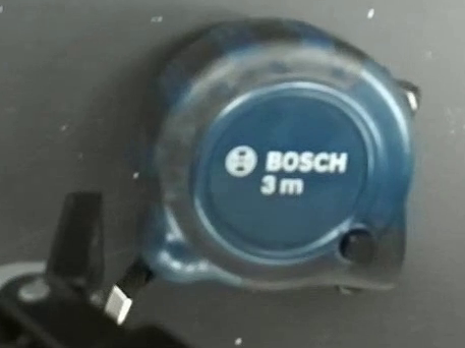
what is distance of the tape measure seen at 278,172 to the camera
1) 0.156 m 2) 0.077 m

1

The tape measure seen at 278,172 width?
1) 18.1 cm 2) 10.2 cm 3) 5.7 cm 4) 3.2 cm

3

